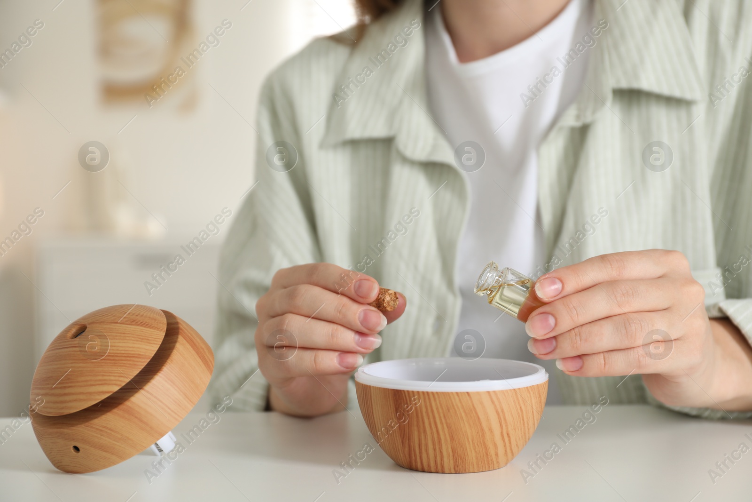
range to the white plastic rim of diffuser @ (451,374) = 538mm.
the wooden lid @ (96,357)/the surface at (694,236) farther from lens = The surface at (694,236).
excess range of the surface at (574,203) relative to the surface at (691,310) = 172mm.
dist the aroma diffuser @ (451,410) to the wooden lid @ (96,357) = 187mm.
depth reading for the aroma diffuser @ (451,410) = 458mm.
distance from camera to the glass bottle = 505mm.
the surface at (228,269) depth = 792mm.
